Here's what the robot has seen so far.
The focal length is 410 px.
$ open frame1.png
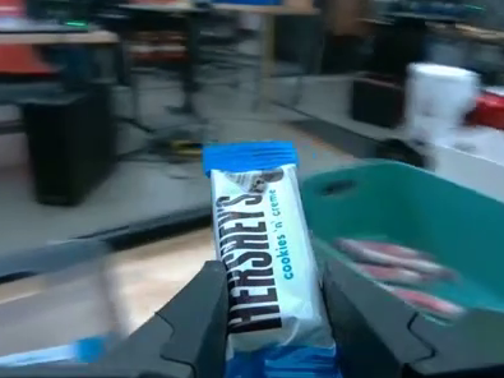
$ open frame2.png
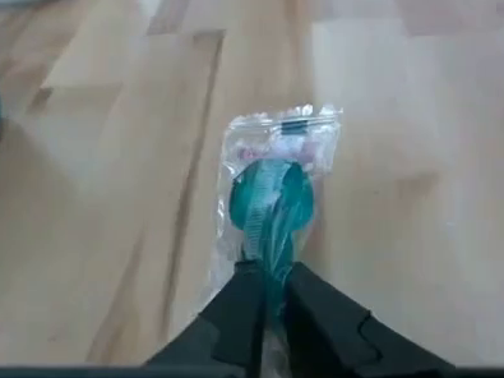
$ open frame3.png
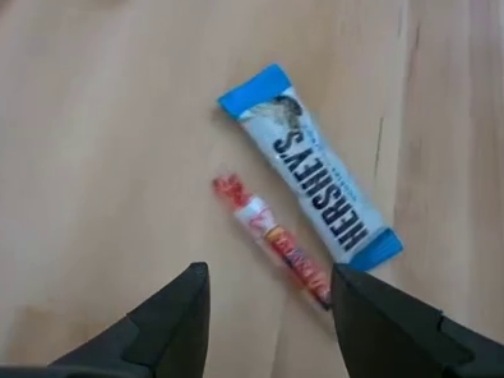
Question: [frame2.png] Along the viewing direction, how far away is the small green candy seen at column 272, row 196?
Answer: 11 cm.

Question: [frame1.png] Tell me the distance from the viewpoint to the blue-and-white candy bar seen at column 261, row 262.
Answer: 10 cm.

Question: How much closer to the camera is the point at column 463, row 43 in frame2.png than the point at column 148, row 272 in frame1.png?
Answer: 16 cm.

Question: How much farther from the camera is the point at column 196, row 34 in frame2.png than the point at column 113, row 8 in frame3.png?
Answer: 5 cm.

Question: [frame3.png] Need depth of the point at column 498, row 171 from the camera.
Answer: 23 cm.

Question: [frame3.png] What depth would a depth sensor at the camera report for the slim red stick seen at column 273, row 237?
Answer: 16 cm.

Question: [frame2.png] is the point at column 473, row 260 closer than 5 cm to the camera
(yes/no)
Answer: No.

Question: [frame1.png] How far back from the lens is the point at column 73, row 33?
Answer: 239 cm.

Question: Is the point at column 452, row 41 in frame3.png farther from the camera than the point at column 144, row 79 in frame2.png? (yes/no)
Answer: Yes.

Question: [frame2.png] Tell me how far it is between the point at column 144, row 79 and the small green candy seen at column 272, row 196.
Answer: 11 cm.

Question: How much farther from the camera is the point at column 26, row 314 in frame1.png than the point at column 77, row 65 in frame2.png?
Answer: 8 cm.

